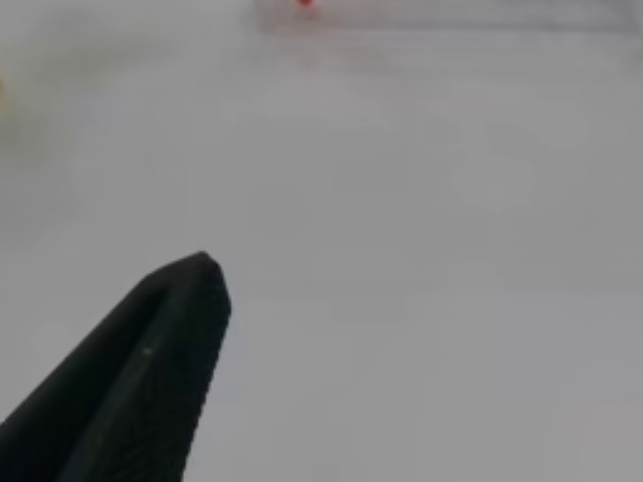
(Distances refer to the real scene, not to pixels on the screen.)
What distance separates the point at (x=491, y=465) from the point at (x=38, y=307)? ~7.7 inches
Which one is closer up, the point at (x=491, y=465) or the point at (x=234, y=199)? The point at (x=491, y=465) is closer.
How much more distant than the point at (x=287, y=425) is the point at (x=38, y=307)? Depth difference is 2.5 inches.
How far is the point at (x=415, y=74) from where the picture was taken? Maybe 18.7 inches.
Need depth of the point at (x=626, y=410) from the camera. It's roughly 10.8 inches from the lens.
Please compute the straight-line distance between the point at (x=287, y=425) and the point at (x=322, y=257). I get 3.6 inches.
Distance of the point at (x=322, y=257) from the lens? The depth is 14.1 inches.
